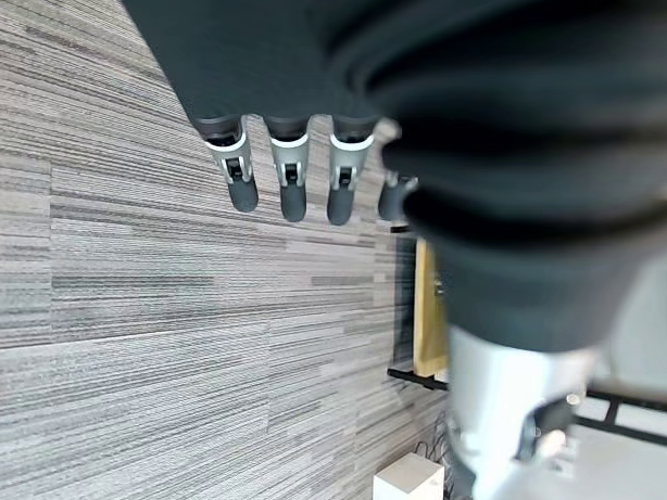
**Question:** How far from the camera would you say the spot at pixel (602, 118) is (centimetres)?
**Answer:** about 5.0 centimetres

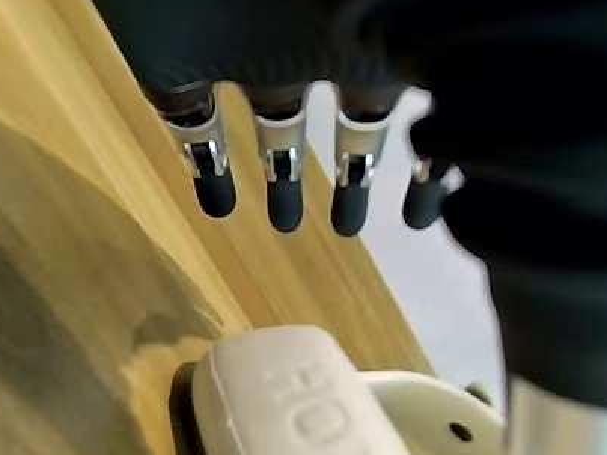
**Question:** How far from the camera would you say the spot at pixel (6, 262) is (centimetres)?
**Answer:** about 11.0 centimetres

